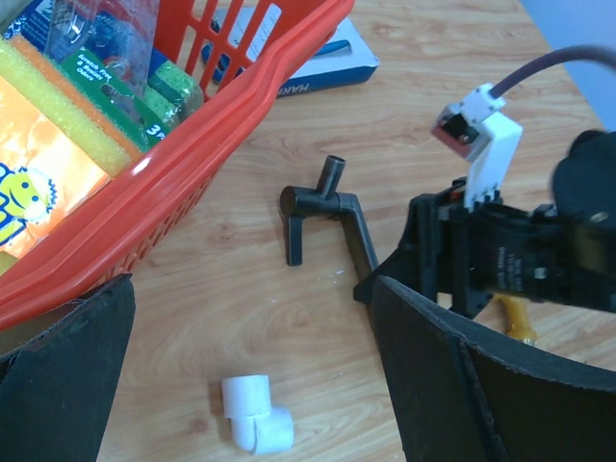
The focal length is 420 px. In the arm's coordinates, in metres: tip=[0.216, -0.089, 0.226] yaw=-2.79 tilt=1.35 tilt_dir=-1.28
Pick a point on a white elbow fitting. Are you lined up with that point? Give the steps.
White elbow fitting: at (261, 421)
Where the gripper would land, going straight down: (181, 369)
Gap right in the picture ≈ 0.059 m
Gap up in the picture ≈ -0.039 m
Picture right, in the arm's axes = (cos(yaw), sin(yaw)) = (cos(-2.79), sin(-2.79)) = (-0.939, -0.344)
Picture up, in the arm's axes = (-sin(yaw), cos(yaw)) = (0.344, -0.939)
Move = gap right × picture right + gap up × picture up = 0.059 × (-0.939, -0.344) + (-0.039) × (0.344, -0.939) = (-0.069, 0.016) m
Target = tip + move = (0.216, -0.089) + (-0.069, 0.016) = (0.147, -0.073) m
Length of the move = √((-0.069)² + 0.016²) = 0.071 m
Lined up (within 0.02 m)? 0.071 ≥ 0.02, so no
